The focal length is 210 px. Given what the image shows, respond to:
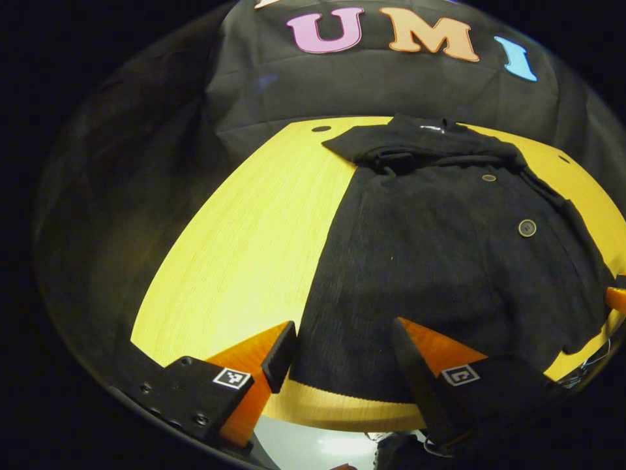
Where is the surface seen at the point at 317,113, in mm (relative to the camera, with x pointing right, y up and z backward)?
(-2, 530, -669)

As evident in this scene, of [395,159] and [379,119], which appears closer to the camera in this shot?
[395,159]

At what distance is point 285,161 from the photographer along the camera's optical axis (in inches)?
14.15

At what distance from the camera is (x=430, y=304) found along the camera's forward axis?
12.0cm

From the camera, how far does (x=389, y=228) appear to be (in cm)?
18.2

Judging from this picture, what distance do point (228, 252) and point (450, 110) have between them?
0.834 meters

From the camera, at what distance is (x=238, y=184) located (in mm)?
331

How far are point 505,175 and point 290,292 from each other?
12.79 inches

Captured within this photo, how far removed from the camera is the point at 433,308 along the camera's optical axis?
0.117 m

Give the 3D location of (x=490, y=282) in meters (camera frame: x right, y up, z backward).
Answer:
(0.134, -0.042, -0.111)

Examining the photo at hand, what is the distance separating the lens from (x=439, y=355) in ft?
0.232

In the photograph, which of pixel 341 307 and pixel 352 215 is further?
pixel 352 215

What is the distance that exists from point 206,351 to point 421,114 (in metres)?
0.883

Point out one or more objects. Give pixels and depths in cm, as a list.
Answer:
- black garment (447,248): 14.7 cm
- wooden table (238,248): 21.7 cm

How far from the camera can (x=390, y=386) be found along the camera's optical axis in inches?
3.42

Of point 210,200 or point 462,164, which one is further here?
point 210,200

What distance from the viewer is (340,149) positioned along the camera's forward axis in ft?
1.038

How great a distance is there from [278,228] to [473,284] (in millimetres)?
198
